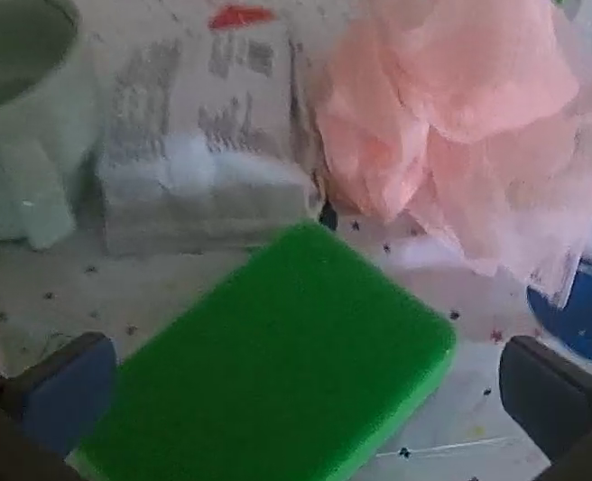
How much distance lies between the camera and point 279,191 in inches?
9.45

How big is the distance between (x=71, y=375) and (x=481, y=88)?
15.9 cm

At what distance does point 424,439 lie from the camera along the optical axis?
21.0 cm

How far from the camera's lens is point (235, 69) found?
10.80 inches

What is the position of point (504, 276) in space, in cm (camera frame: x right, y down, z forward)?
(8.0, 1.5, 25.0)

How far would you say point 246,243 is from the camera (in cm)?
24.6

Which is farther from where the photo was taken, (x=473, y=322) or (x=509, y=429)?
(x=473, y=322)

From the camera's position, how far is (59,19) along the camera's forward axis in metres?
0.23

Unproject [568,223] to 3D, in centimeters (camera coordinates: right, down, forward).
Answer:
(10.4, -0.5, 24.2)

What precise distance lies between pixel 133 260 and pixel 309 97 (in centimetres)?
10.8

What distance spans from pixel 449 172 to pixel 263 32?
12.1 centimetres

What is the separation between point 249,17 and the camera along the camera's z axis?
1.137 ft

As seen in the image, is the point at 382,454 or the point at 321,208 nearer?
the point at 382,454

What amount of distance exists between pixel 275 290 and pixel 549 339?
10.4 centimetres

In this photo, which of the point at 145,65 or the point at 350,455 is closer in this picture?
the point at 350,455

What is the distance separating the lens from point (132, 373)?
19.0 centimetres

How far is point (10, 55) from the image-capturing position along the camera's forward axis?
25.2 cm
